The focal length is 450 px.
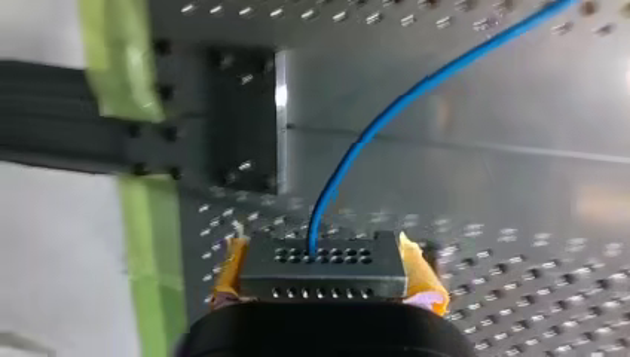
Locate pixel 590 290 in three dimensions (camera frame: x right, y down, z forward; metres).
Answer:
(0.172, 0.063, 0.282)

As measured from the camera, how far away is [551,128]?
0.842 ft

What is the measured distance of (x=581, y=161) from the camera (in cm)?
25.8

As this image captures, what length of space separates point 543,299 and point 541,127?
114mm

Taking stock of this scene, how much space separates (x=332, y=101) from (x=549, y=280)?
0.179m

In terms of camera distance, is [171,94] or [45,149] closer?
[171,94]

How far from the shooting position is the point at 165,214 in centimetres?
34.7

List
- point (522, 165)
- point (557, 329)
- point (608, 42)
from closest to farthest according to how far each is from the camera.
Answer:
1. point (608, 42)
2. point (522, 165)
3. point (557, 329)

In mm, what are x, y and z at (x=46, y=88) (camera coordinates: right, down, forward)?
(-201, -76, 335)

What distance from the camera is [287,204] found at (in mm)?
316

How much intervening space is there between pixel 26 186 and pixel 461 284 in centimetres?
35.5

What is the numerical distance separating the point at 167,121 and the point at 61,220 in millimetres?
145

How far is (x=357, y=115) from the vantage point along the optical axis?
28.3cm

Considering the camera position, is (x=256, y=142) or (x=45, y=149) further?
(x=45, y=149)

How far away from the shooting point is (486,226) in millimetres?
285

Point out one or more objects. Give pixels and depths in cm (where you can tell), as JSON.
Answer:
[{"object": "worktop", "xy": [476, 171], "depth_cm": 27.5}, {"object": "connector", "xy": [323, 268]}, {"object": "blue cable", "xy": [404, 104]}, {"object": "green tape", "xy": [144, 216], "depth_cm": 35.2}]

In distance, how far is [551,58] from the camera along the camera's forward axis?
24.5cm

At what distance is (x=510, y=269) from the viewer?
11.44 inches
